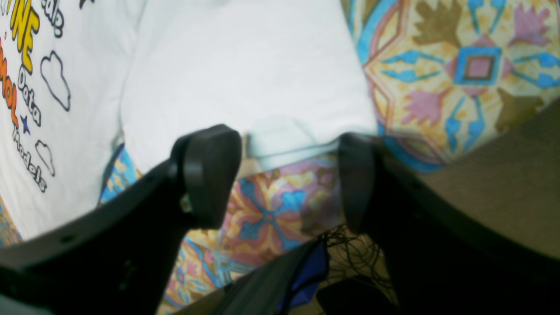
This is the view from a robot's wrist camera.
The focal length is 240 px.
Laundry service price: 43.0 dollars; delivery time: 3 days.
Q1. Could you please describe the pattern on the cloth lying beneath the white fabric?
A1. It has a colourful pattern of floral and geometric motifs in orange, blue and pink.

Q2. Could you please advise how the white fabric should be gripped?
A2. Pinch its edge gently

Q3. Which is farther away in this picture, the spot at (227, 224) or the T-shirt at (241, 65)?
A3. The spot at (227, 224) is further away.

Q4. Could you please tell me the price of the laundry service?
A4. The laundry service costs 43.0 dollars.

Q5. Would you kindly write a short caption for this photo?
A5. A gripper reaches for the edge of a white garment on a colourful cloth.

Q6. In this photo, does the spot at (362, 78) lie less than 6 inches from the point the shot was taken from?
A6. Yes.

